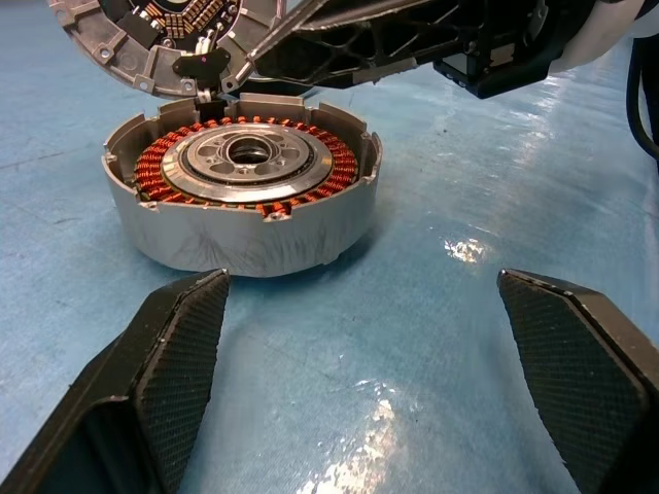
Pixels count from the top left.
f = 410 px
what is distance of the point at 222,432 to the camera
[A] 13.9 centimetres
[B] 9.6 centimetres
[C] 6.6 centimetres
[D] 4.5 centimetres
B
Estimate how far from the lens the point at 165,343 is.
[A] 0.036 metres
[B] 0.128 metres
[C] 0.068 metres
C
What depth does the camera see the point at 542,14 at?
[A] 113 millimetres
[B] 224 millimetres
A
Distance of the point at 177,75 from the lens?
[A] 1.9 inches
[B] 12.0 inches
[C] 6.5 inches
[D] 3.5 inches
C
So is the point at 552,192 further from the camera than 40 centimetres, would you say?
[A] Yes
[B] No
B
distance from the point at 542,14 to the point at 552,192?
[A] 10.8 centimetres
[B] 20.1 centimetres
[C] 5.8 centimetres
A
